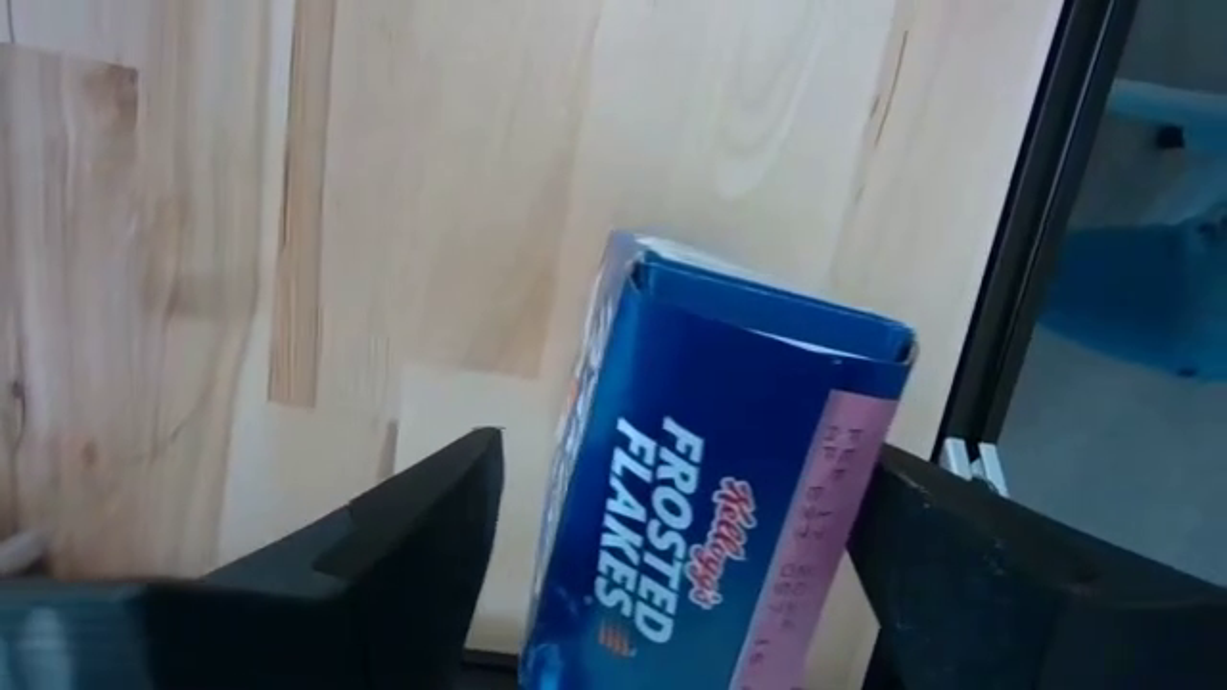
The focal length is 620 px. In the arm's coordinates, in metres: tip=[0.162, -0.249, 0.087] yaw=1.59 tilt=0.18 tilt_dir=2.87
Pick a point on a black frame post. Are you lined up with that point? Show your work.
Black frame post: at (1034, 250)
Going straight down, the gripper lands at: (674, 458)
Gap right in the picture ~ 0.135 m
Gap up in the picture ~ 0.035 m
Picture right, in the arm's axes = (cos(yaw), sin(yaw)) = (cos(1.59), sin(1.59)) = (-0.019, 1.000)
Picture up, in the arm's axes = (-sin(yaw), cos(yaw)) = (-1.000, -0.019)
Move = gap right * picture right + gap up * picture up = 0.135 * (-0.019, 1.000) + 0.035 * (-1.000, -0.019) = (-0.038, 0.134) m
Target = tip + move = (0.162, -0.249) + (-0.038, 0.134) = (0.124, -0.115) m
Length of the move = sqrt((-0.038)**2 + 0.134**2) = 0.139 m
Lined up (within 0.02 m)? 0.139 >= 0.02, so no
